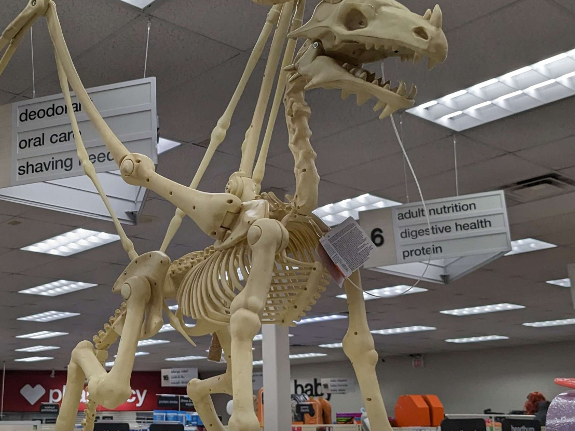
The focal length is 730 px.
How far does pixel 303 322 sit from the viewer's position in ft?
42.0

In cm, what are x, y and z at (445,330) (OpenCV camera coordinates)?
(302, 224, 1442)

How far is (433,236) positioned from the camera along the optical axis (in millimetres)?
5057

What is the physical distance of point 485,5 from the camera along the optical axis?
12.6 feet

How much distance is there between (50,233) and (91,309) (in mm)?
4222

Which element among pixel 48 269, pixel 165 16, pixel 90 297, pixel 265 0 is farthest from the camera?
pixel 90 297

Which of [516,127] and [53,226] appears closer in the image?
[516,127]

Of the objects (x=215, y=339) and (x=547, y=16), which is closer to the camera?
(x=215, y=339)

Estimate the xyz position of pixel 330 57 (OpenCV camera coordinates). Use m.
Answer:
(0.11, -0.41, 1.92)

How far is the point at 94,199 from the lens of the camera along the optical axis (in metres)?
4.85

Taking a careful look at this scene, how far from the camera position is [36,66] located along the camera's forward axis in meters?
4.10

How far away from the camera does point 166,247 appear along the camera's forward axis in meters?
2.26

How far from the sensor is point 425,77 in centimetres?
448

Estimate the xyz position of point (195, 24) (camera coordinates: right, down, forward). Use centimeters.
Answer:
(-48, -100, 380)

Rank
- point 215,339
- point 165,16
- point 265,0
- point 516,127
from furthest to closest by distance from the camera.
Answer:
point 516,127 → point 165,16 → point 215,339 → point 265,0

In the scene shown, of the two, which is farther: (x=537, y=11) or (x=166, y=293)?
(x=537, y=11)

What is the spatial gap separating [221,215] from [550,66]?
3.22m

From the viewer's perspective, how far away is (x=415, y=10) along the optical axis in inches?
151

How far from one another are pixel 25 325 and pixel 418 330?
7401 mm

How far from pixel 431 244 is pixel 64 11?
282cm

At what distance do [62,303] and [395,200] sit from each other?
6110mm

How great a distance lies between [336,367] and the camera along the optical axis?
2020 centimetres

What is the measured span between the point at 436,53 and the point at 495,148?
401 centimetres
